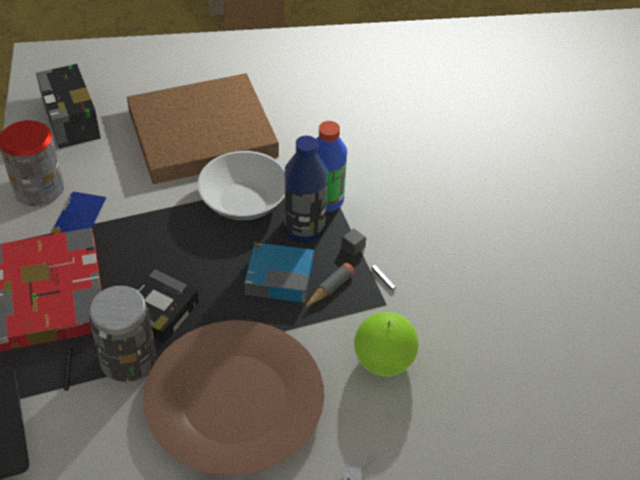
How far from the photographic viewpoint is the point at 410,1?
3.343m

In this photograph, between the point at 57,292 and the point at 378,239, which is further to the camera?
the point at 378,239

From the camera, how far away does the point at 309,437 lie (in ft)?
3.805

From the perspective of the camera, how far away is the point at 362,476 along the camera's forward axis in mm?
1143

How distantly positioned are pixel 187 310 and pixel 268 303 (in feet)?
0.361

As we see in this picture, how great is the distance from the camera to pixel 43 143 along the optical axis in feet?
4.425

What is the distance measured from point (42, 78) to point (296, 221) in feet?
1.610

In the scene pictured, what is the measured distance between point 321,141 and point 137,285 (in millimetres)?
323

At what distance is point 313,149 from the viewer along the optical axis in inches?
50.01

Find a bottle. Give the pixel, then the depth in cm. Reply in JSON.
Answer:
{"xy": [305, 192], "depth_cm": 130.6}

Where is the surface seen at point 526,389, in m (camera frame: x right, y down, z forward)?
(0.264, 0.191, 1.233)

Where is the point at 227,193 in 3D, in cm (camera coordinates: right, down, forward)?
(-13.8, -7.0, 144.0)

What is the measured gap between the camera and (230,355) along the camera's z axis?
124.9cm

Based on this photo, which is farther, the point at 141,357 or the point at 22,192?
the point at 22,192

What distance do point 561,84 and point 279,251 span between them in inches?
24.48

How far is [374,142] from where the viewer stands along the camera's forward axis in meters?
1.530

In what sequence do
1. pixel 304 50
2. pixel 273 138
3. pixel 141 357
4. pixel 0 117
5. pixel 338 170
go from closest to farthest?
pixel 141 357, pixel 338 170, pixel 273 138, pixel 304 50, pixel 0 117

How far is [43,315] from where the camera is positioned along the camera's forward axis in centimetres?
125.5
